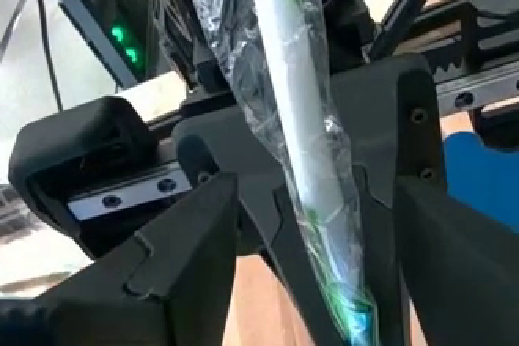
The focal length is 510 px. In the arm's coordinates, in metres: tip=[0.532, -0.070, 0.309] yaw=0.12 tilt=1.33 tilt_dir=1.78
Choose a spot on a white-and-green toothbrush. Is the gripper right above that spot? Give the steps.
White-and-green toothbrush: at (294, 66)
Where the gripper would land: (321, 206)
Offset right in the picture: about 0.006 m, after correcting for the viewing angle (in raw pixels, the point is left of the landing spot)
Offset up in the picture: about 0.004 m
Picture right, in the arm's axes = (cos(yaw), sin(yaw)) = (cos(0.12), sin(0.12)) = (0.993, 0.120)
Picture up, in the arm's axes = (-sin(yaw), cos(yaw)) = (-0.120, 0.993)
Move = offset right * picture right + offset up * picture up = 0.006 * (0.993, 0.120) + 0.004 * (-0.120, 0.993) = (0.005, 0.005) m
Goal = tip + move = (0.532, -0.070) + (0.005, 0.005) = (0.537, -0.065) m
Distance to move = sqrt(0.005^2 + 0.005^2) = 0.007 m
Lined up (within 0.02 m)? 0.007 < 0.02, so yes
